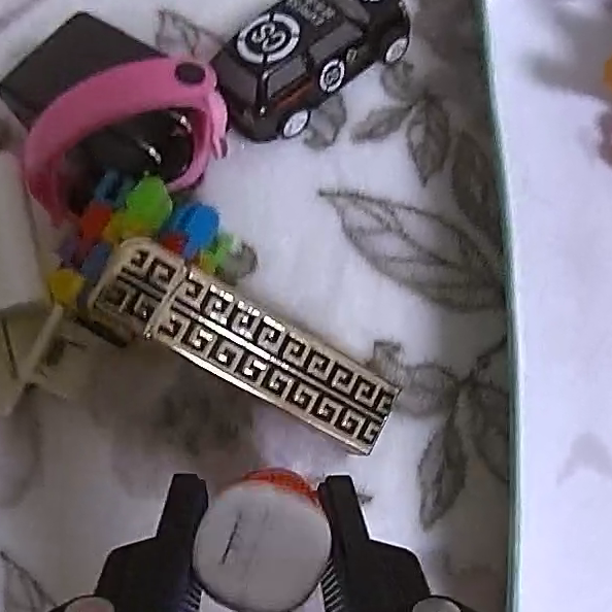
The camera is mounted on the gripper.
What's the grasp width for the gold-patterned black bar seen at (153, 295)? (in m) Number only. 0.019
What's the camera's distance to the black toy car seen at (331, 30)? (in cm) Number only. 17.4
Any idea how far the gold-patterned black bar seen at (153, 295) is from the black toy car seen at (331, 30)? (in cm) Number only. 9.8
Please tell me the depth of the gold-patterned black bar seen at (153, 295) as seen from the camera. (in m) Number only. 0.143
